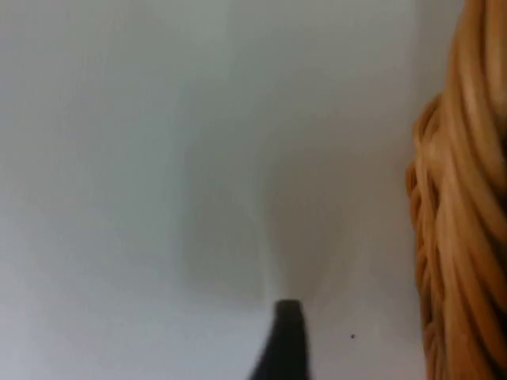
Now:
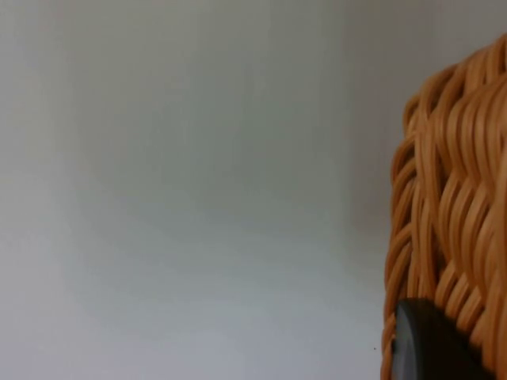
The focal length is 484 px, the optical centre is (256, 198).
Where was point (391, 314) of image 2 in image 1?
on the gripper
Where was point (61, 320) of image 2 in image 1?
out of view
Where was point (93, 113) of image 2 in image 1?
out of view
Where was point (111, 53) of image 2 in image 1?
out of view
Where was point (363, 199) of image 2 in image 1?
out of view
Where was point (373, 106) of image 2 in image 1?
out of view
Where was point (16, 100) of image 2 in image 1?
out of view
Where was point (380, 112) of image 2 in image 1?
out of view
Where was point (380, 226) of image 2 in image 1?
out of view
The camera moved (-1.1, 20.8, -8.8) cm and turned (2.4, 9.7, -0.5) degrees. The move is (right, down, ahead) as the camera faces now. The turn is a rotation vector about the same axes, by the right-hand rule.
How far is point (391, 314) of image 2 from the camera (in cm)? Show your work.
Same point in image 1: it moves with the camera, so can't triangulate
Depth by eye: about 13.6 cm
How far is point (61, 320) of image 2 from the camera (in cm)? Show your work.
Same point in image 1: out of view, so can't triangulate
Depth by eye: about 23.8 cm
